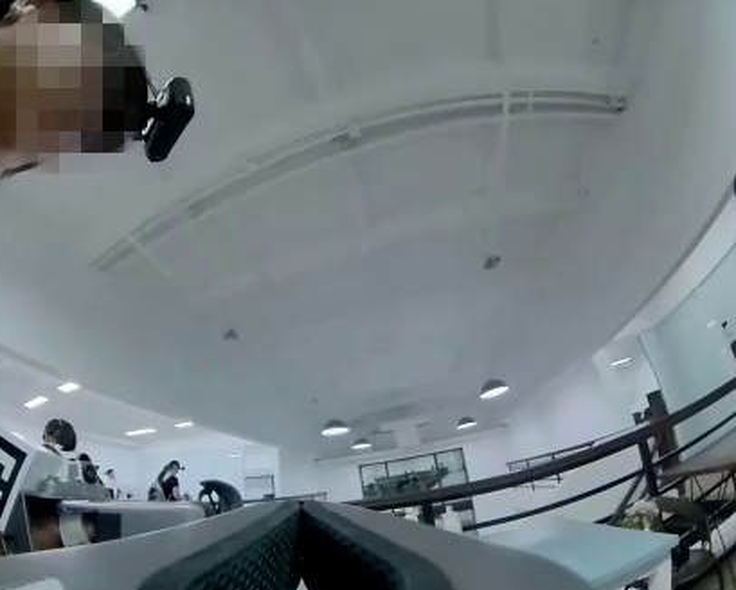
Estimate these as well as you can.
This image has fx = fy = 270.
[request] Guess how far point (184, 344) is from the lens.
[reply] 327.0 centimetres
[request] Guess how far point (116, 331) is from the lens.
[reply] 249.4 centimetres
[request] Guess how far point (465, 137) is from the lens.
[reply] 262.8 centimetres
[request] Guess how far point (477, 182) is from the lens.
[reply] 305.4 centimetres
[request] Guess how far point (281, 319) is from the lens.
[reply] 398.6 centimetres
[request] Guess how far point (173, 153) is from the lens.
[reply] 184.2 centimetres
